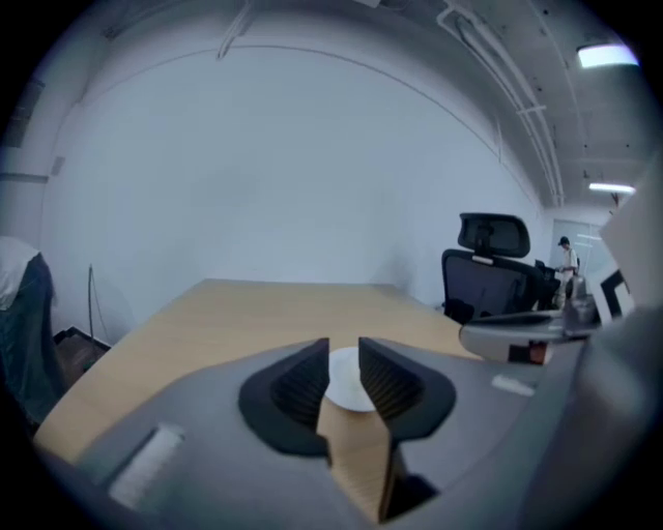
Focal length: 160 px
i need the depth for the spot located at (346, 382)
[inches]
That's 9.4 inches.
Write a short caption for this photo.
A gripper reaches over a wooden table in a white-walled room.
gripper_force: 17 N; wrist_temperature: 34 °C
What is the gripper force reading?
The gripper force reads 17 N.
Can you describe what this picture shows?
A fisheye view from a gripper shows its two dark jaws in front of a round white object over a light wooden table, with an office chair, a plain wall and a couple of people in the room.
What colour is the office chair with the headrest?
The office chair is black.
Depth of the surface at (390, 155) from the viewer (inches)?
30.0 inches or so.
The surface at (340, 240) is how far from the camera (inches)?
The depth is 30.6 inches.
